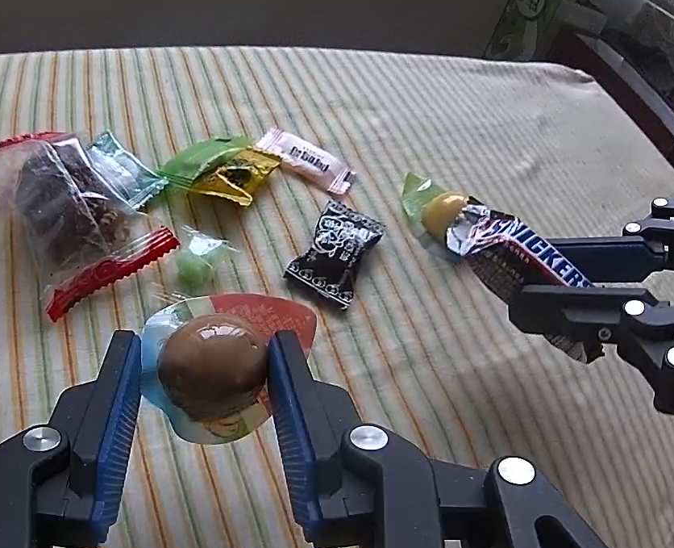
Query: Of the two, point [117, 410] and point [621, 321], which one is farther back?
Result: point [621, 321]
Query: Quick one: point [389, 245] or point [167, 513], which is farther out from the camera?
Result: point [389, 245]
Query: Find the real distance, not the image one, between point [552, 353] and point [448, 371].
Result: 0.064 m
